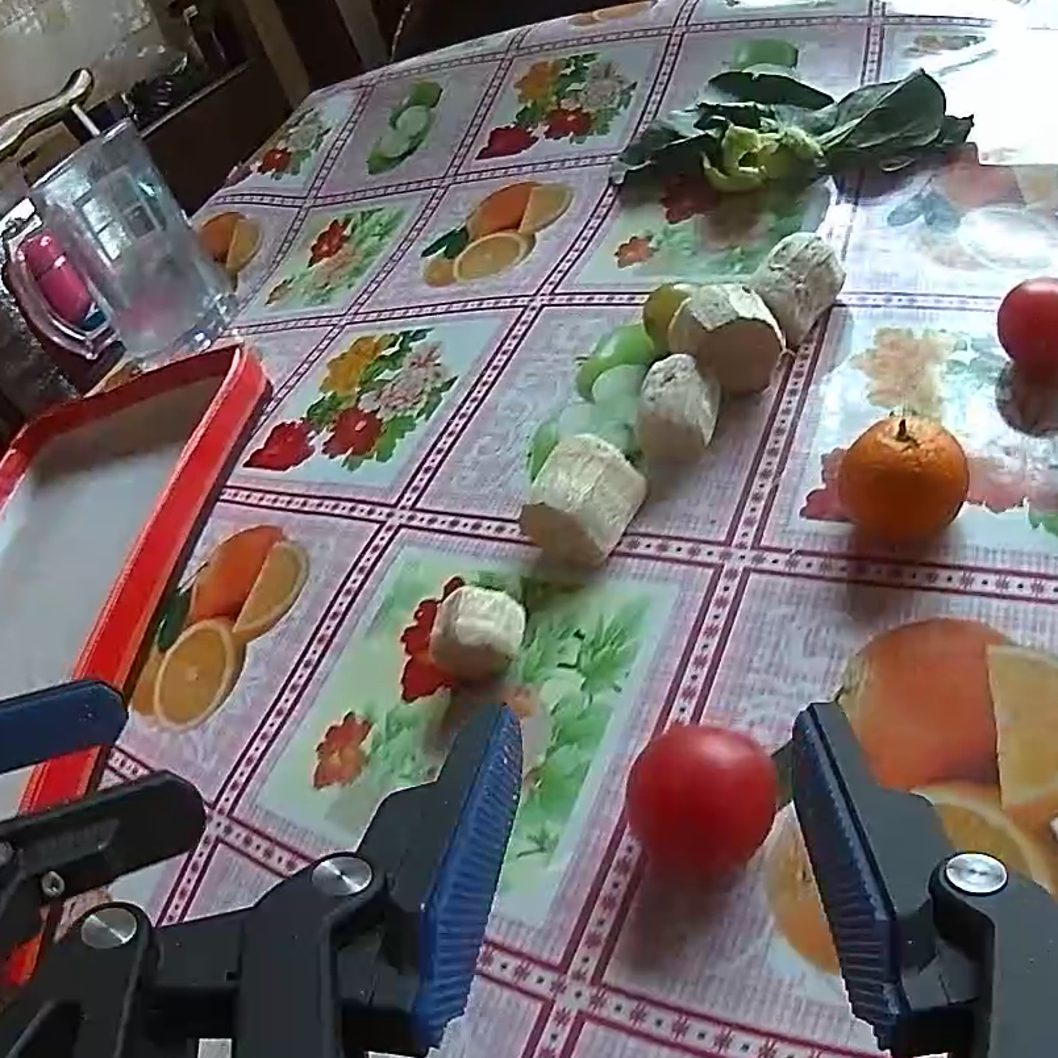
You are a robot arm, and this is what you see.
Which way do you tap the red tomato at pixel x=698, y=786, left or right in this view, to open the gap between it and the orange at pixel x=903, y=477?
Left.
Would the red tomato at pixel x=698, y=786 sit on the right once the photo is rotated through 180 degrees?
No.
